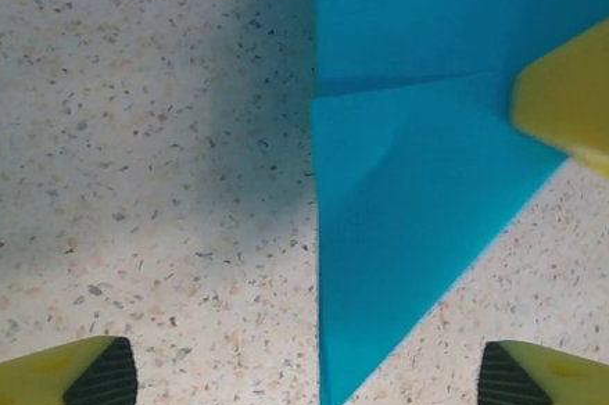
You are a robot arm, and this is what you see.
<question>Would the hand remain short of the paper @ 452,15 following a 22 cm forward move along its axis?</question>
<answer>Nope</answer>
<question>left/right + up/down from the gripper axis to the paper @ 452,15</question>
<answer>4.2 cm right; 4.1 cm up</answer>
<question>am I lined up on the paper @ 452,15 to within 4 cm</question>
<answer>Nope</answer>
